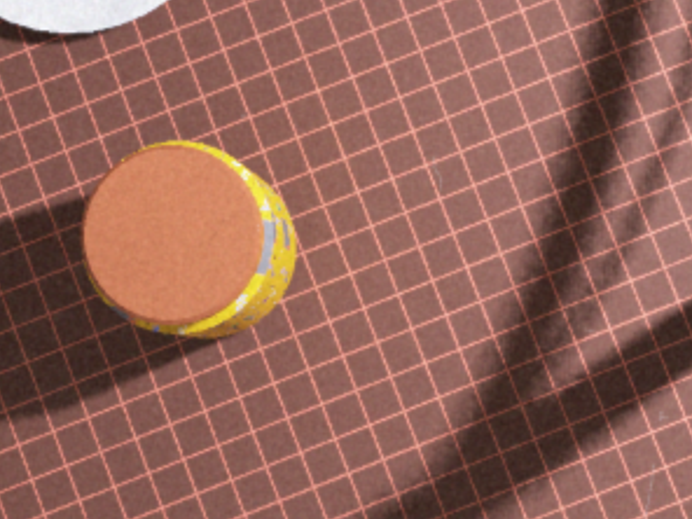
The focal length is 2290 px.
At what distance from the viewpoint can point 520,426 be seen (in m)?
1.082

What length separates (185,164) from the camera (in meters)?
0.979

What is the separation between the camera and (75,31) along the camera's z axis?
1.089 metres

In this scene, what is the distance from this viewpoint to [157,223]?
0.979m

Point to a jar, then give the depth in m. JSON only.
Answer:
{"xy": [188, 241], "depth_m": 0.977}
